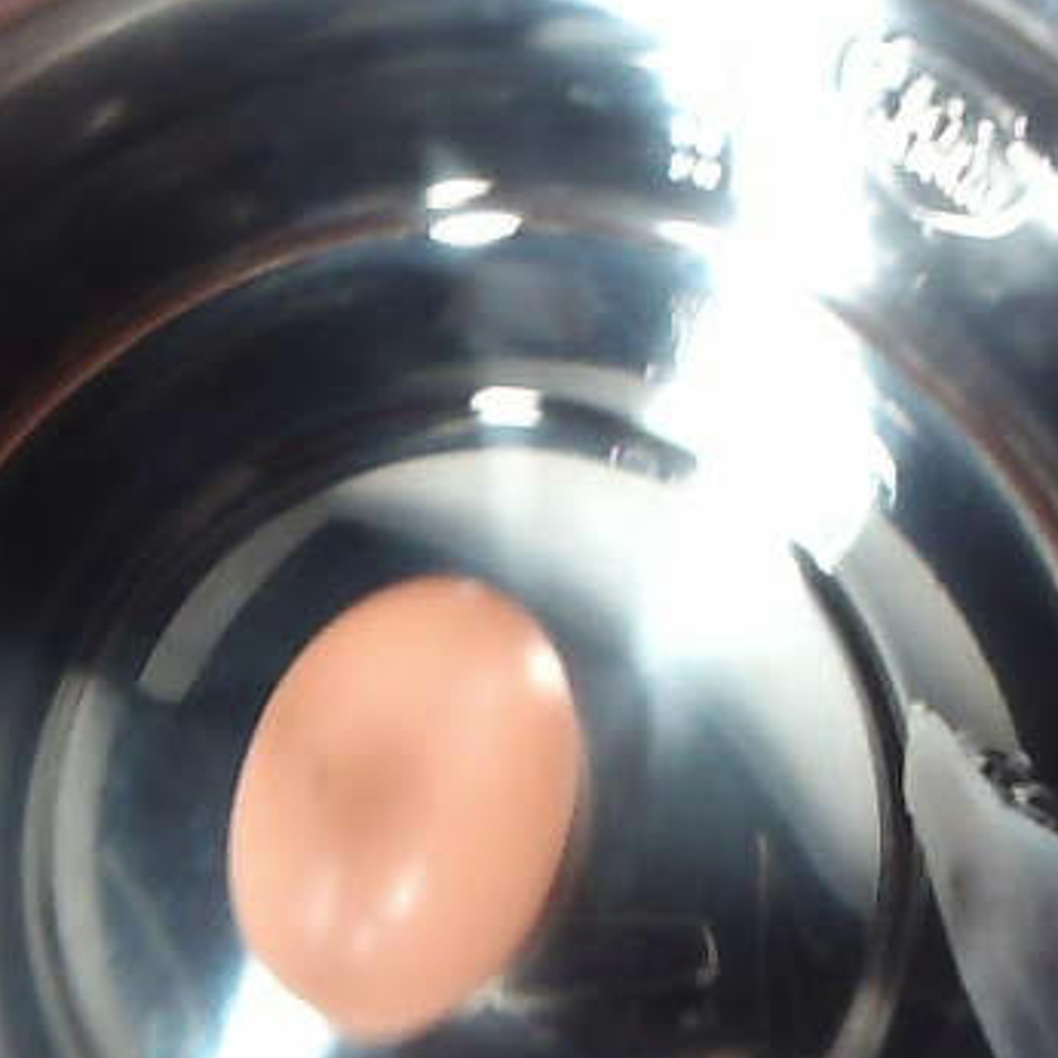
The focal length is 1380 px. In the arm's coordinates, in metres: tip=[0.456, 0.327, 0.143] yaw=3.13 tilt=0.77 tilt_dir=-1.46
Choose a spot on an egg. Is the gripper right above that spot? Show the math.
Egg: at (403, 808)
Going straight down, the gripper lands at: (483, 836)
Offset right in the picture ~ -0.010 m
Offset up in the picture ~ 0.003 m
Picture right, in the arm's axes = (cos(yaw), sin(yaw)) = (cos(3.13), sin(3.13)) = (-1.000, 0.012)
Picture up, in the arm's axes = (-sin(yaw), cos(yaw)) = (-0.012, -1.000)
Move = offset right * picture right + offset up * picture up = -0.010 * (-1.000, 0.012) + 0.003 * (-0.012, -1.000) = (0.010, -0.003) m
New position = tip + move = (0.456, 0.327) + (0.010, -0.003) = (0.466, 0.324) m
Distance to move = sqrt(0.010**2 + (-0.003)**2) = 0.010 m
Lined up (within 0.02 m)? 0.010 < 0.02, so yes
